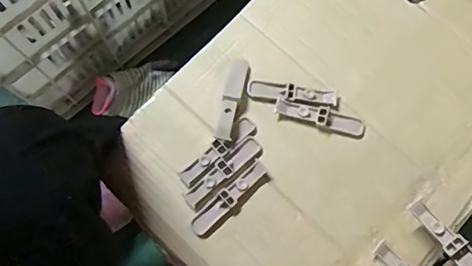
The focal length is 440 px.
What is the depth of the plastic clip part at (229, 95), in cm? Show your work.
Edge pixels: (241, 59), (220, 139)
Real size ≈ 9.2 cm
Size in the image = √((241 − 220)² + (139 − 59)²) = 83 px
Distance from the camera = focal length × real size / size in the image = 440 × 9.2 / 83 = 48.8 cm
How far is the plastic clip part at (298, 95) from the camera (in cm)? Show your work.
Edge pixels: (246, 88), (338, 97)
Real size ≈ 10.4 cm
Size in the image = √((338 − 246)² + (97 − 88)²) = 92 px
Distance from the camera = focal length × real size / size in the image = 440 × 10.4 / 92 = 49.7 cm
